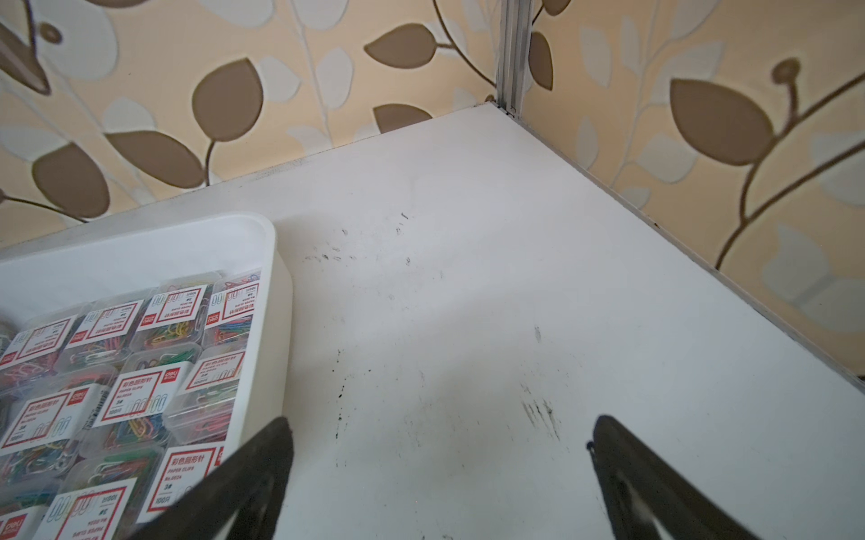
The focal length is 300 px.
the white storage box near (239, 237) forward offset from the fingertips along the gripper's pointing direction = 0.204 meters.
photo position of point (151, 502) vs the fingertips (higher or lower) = Lower.
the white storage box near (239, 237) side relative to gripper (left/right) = Left.
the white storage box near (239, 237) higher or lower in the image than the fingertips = Higher.
